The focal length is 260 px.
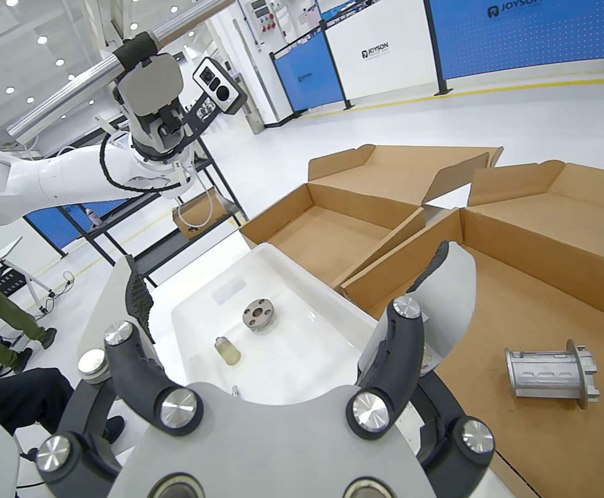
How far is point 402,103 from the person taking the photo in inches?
120.80

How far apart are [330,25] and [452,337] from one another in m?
4.315

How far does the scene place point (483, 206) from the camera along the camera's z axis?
0.372 m

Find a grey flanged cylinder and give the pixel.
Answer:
[551, 376]

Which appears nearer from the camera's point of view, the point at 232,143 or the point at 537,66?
the point at 537,66

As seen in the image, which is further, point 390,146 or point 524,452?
point 390,146

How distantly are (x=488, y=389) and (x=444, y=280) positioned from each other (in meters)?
0.266

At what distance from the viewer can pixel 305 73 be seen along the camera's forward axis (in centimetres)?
383.0

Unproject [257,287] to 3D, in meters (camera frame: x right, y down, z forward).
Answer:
(-0.088, 0.071, 0.479)

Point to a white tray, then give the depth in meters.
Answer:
[301, 367], 0.369 meters

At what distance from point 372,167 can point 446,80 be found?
3094 mm

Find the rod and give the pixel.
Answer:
(75, 86)

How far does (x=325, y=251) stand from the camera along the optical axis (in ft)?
1.723

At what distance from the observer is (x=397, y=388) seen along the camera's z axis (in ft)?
0.220

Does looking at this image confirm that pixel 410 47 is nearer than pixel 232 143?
Yes

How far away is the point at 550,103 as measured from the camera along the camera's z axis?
181.5cm

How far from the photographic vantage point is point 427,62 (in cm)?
278.8

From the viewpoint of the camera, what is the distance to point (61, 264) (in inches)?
123.56

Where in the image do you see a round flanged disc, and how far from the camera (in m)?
[258, 315], 0.445 m

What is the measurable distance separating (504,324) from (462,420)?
0.305m

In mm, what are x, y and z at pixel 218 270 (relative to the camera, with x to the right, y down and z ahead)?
(-208, 52, 622)
